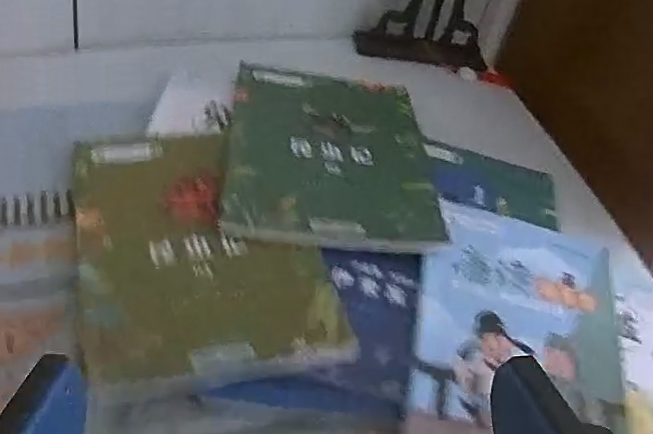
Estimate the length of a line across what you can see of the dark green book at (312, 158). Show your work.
Real span ≈ 16.6 cm
Edges: (227, 149), (431, 171)
Span in pixels = √((431 - 227)² + (171 - 149)²) = 205 px
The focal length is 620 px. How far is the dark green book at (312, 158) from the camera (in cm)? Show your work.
Depth = focal length × real span / span in pixels = 620 × 16.6 / 205 = 50.2 cm
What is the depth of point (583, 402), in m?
0.367
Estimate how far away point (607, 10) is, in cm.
56.2
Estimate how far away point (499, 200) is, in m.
0.516
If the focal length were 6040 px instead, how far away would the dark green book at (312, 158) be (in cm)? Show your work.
Depth = focal length × real span / span in pixels = 6040 × 16.6 / 205 = 489.1 cm
